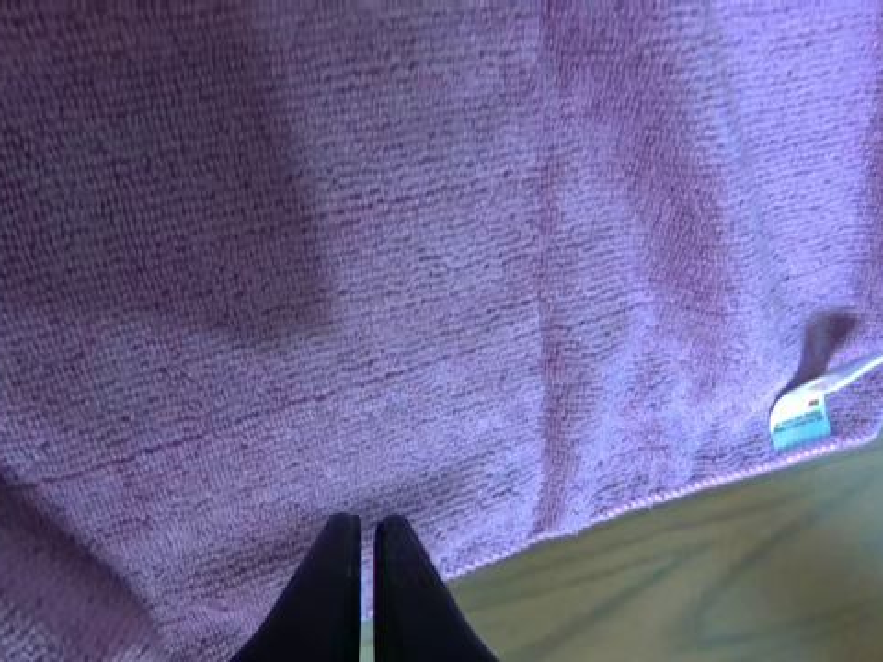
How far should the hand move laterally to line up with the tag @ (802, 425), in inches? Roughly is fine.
5 to the right
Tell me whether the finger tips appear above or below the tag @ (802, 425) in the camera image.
below
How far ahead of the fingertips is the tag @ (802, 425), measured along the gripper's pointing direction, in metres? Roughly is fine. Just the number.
0.08
